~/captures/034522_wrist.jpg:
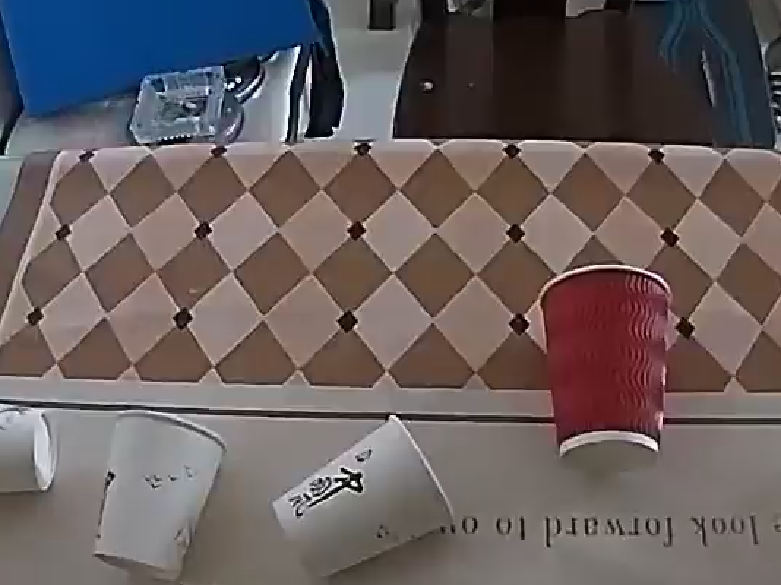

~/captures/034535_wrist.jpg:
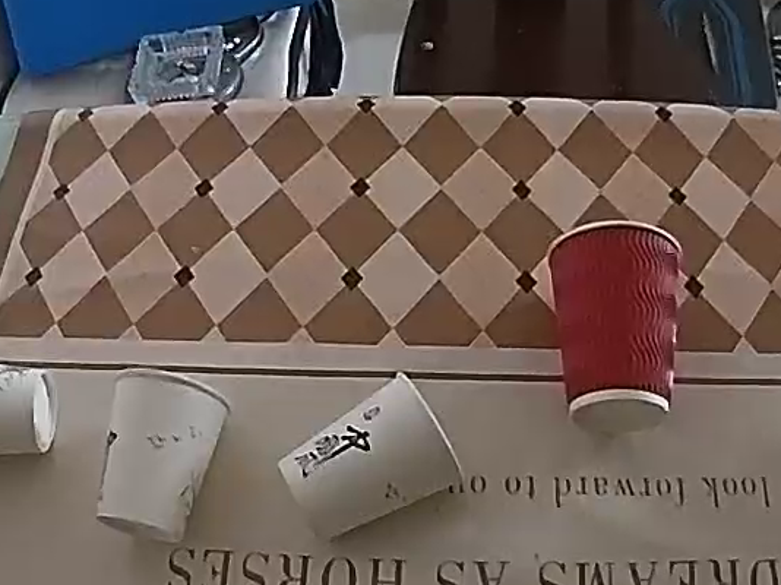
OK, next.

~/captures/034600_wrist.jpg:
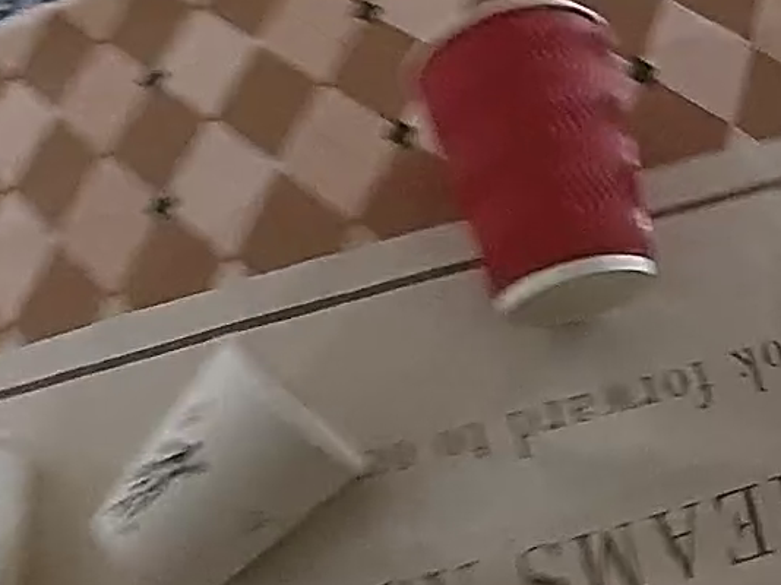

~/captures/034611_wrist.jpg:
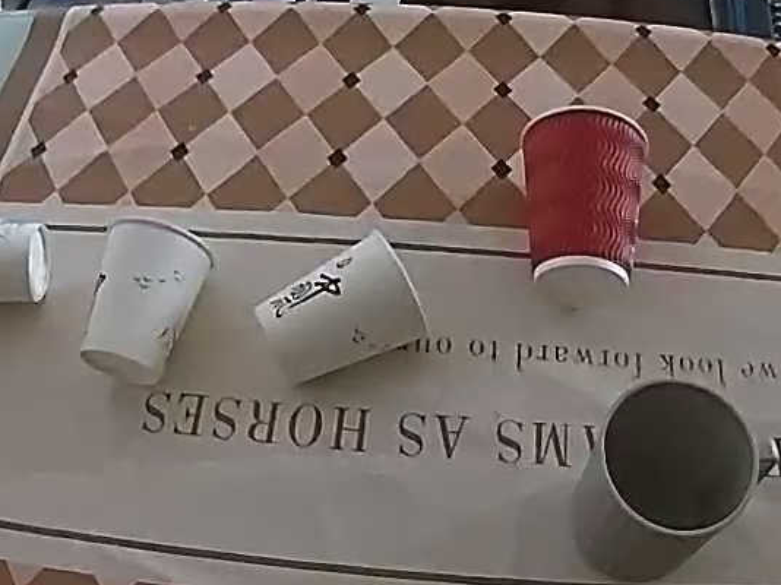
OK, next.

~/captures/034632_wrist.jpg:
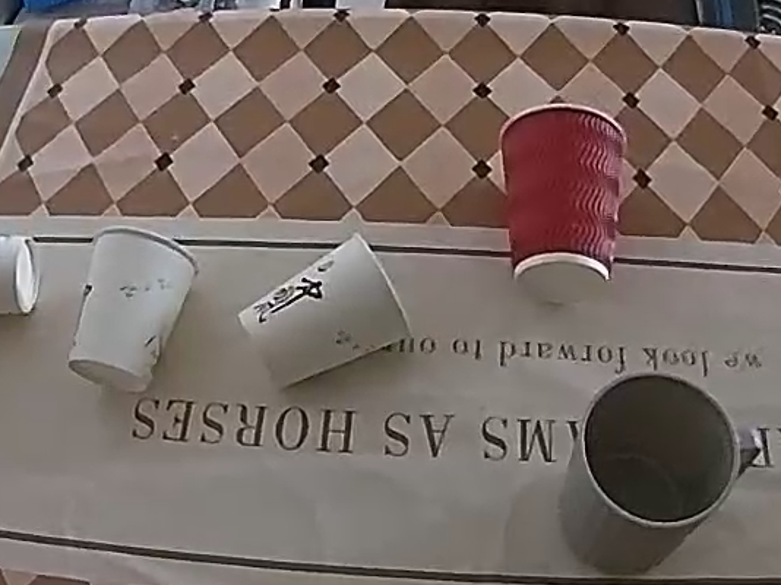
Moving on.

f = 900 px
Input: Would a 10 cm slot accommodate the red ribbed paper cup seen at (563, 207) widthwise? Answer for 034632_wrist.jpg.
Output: Yes
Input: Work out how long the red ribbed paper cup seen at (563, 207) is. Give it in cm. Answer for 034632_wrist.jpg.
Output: Approximately 13.2 cm
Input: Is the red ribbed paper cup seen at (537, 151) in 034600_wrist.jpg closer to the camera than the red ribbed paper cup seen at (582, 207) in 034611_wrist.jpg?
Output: Yes
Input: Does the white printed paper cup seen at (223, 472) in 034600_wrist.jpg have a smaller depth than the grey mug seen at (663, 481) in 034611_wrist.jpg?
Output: Yes
